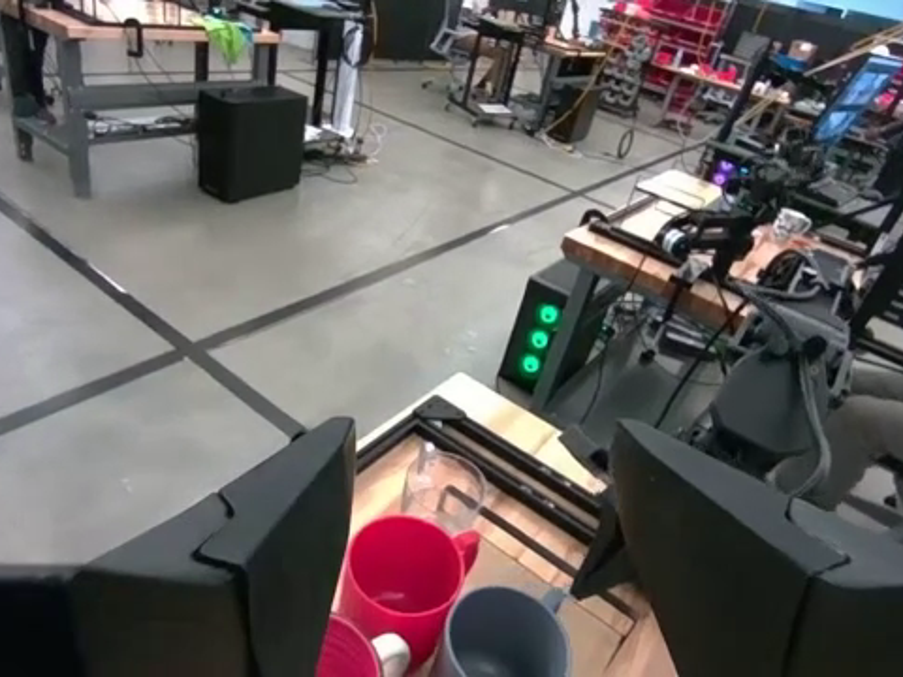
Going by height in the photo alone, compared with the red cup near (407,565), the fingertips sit higher.
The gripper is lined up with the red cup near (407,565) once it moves 3.6 centimeters to the left and 27.5 centimeters down.
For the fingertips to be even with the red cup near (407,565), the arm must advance 29.9 centimeters.
